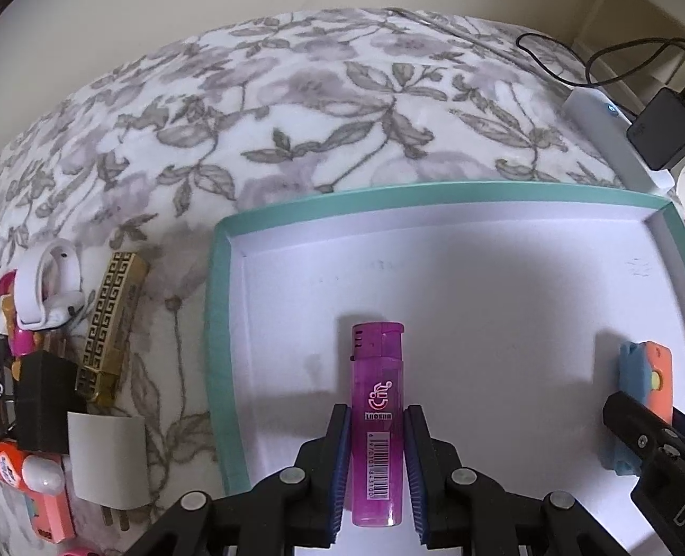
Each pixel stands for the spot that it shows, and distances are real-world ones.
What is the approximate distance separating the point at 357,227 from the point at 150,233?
0.121 m

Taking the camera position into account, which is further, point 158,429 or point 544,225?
point 544,225

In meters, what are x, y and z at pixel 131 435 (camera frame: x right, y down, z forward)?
(-0.099, 0.066, 0.113)

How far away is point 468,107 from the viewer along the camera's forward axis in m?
0.203

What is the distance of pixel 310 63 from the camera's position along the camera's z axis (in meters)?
0.230

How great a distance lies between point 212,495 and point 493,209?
19.2cm

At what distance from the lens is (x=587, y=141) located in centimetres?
19.8

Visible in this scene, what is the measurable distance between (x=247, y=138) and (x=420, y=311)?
0.151 metres

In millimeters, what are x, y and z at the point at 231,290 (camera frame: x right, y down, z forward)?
(-49, 4, 138)

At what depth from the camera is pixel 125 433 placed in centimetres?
10.9

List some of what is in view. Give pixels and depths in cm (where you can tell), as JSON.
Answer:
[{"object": "black block", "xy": [44, 405]}, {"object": "white band", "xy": [44, 284]}, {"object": "toy", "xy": [650, 374], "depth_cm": 10.0}, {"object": "white plug", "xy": [102, 459]}, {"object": "translucent purple lighter", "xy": [377, 374], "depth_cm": 11.4}, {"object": "gold patterned lighter", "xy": [111, 326], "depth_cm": 13.1}]

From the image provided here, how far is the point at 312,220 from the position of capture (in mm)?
143

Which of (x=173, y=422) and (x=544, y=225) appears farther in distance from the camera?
(x=544, y=225)

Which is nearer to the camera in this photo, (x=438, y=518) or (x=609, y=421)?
(x=438, y=518)

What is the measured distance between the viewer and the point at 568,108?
0.209 m

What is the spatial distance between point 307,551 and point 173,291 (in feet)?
0.454

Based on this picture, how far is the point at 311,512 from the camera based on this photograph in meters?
0.061

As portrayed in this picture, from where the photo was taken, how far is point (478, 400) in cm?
12.3
